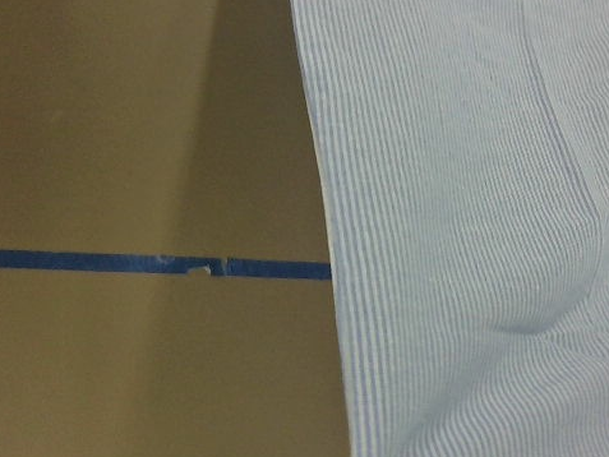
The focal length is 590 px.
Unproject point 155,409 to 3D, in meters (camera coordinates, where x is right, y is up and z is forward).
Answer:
(-0.081, -0.098, 0.325)

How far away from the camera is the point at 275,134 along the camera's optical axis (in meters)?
0.32

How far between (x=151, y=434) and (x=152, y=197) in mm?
129

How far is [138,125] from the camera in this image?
31.4cm

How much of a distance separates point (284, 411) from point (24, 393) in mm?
137

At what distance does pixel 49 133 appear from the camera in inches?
12.13

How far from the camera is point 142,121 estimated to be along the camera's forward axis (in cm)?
31.4

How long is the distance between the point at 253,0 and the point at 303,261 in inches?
5.62

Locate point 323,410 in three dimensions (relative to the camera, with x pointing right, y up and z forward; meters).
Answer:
(0.011, -0.104, 0.341)

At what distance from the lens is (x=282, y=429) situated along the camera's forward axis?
0.34 metres

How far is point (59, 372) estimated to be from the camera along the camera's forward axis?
0.32m

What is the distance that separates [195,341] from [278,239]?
0.237 feet

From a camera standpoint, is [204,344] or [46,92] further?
[204,344]

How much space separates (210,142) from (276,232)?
0.200 feet

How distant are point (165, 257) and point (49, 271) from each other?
0.06m

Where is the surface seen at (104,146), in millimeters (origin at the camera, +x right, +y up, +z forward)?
(-105, 43, 312)

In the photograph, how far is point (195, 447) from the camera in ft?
1.09

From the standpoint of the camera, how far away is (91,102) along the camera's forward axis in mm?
309

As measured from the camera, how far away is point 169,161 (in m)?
0.32
